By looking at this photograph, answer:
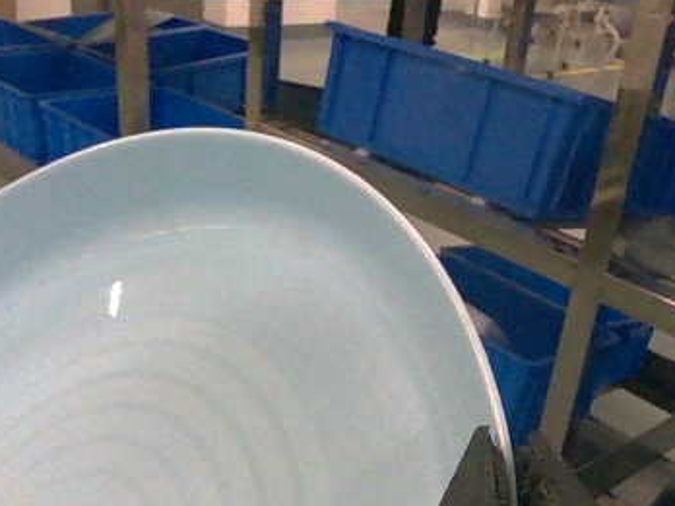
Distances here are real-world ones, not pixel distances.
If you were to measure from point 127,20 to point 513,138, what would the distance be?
75.1cm

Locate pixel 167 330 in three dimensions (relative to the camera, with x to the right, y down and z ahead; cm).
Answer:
(-3.4, 1.6, 16.4)

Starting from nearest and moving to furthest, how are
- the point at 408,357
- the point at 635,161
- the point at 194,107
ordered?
the point at 408,357 < the point at 635,161 < the point at 194,107

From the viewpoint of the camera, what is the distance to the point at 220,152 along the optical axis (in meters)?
0.157

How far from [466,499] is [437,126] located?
107.2cm

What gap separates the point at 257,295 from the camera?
15.5cm

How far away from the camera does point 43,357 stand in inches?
6.90

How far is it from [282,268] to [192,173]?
28 mm

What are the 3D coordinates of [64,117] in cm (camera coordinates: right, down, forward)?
(-58.1, -29.1, 176.9)

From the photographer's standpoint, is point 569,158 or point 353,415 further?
point 569,158

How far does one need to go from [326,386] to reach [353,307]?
0.015 m

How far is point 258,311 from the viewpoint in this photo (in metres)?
0.154

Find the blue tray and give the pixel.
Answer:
(513, 392)

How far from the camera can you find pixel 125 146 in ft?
0.541

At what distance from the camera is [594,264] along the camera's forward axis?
2.936ft

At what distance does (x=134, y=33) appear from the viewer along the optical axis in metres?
1.440

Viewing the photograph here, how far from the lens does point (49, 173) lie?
171mm

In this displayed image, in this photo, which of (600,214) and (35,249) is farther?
(600,214)
